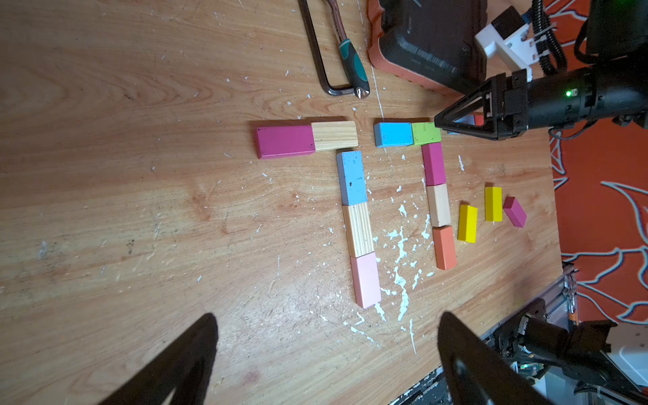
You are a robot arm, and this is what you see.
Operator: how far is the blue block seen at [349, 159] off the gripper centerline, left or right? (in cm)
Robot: 2.7 centimeters right
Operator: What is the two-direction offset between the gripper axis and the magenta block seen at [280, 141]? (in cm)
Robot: 4.8 centimeters left; 3.0 centimeters up
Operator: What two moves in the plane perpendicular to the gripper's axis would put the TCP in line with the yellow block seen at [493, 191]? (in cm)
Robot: 30.7 centimeters right; 9.4 centimeters down
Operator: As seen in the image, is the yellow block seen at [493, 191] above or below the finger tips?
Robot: above
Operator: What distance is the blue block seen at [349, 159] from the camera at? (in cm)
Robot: 27.2 centimeters
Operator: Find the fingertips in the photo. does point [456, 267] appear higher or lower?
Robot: higher
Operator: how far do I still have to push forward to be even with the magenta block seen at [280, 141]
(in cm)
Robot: 17.0 centimeters
